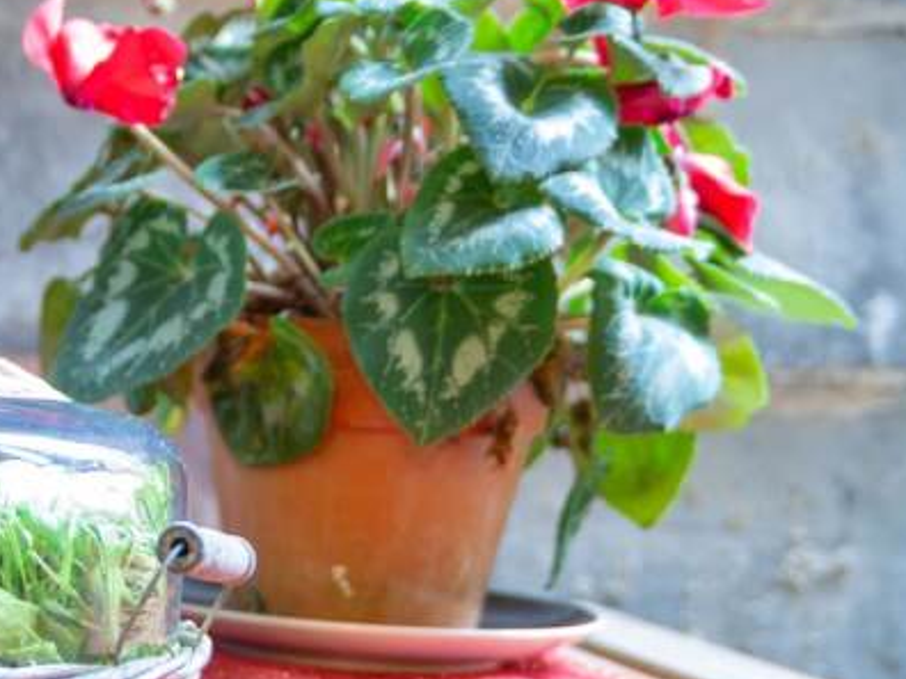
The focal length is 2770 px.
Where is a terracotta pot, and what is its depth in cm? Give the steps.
Pixel: (378, 510)
Opposite edges: (225, 526), (515, 490)
Size in pixels = √((515 - 225)² + (526 - 490)²) = 292 px
True size ≈ 14.0 cm
Distance = focal length · true size / size in pixels = 2770 · 14.0 / 292 = 132.8 cm
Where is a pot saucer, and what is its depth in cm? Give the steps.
Pixel: (399, 643)
Opposite edges: (188, 616), (595, 625)
Size in pixels = √((595 - 188)² + (625 - 616)²) = 407 px
True size ≈ 19.1 cm
Distance = focal length · true size / size in pixels = 2770 · 19.1 / 407 = 130.0 cm
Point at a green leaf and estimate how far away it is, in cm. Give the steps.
Pixel: (444, 337)
Opposite edges: (346, 330), (550, 344)
Size in pixels = √((550 - 346)² + (344 - 330)²) = 204 px
True size ≈ 9.4 cm
Distance = focal length · true size / size in pixels = 2770 · 9.4 / 204 = 127.6 cm
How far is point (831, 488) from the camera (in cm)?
184.4
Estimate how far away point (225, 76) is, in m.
1.374
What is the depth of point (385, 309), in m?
1.276
